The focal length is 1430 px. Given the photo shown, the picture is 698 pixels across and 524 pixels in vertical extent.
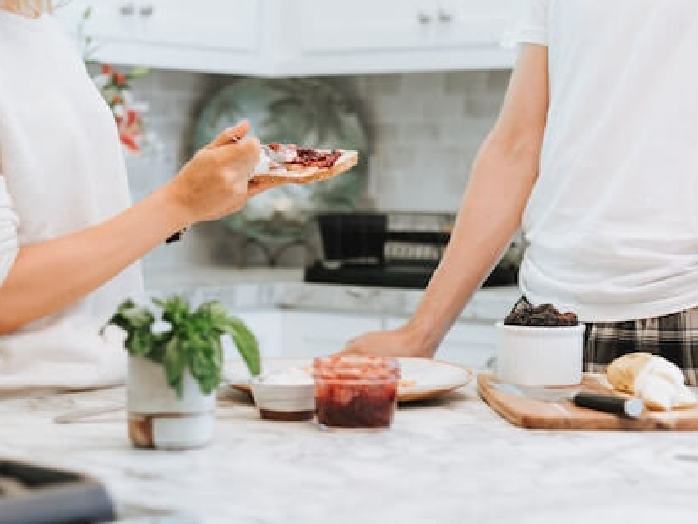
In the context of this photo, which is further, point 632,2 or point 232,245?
point 232,245

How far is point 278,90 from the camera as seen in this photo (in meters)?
4.08

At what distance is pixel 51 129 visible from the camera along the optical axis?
174cm

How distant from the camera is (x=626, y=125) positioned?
2103 millimetres

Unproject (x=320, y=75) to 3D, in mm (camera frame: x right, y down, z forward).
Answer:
(-80, -519, 3966)

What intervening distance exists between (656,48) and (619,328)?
1.35 feet

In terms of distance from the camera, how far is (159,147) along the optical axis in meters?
3.57

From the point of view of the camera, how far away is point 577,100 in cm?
215

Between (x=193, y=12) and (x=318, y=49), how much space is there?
14.6 inches

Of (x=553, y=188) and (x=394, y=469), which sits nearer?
(x=394, y=469)

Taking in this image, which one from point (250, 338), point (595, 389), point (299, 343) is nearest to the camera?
point (250, 338)

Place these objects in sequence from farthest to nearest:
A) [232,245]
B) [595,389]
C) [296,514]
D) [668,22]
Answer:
[232,245] → [668,22] → [595,389] → [296,514]

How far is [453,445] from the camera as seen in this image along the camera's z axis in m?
1.40

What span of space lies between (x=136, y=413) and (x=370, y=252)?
238 cm

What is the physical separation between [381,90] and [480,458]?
299 centimetres

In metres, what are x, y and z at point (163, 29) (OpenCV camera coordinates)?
(-0.48, -0.60, 3.65)

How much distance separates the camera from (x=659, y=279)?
204 centimetres

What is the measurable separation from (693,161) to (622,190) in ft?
0.35

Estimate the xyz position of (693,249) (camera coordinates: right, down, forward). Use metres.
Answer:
(0.49, -0.02, 2.04)

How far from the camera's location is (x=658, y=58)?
6.86 feet

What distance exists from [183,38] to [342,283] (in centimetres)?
77

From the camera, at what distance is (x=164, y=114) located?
417 centimetres
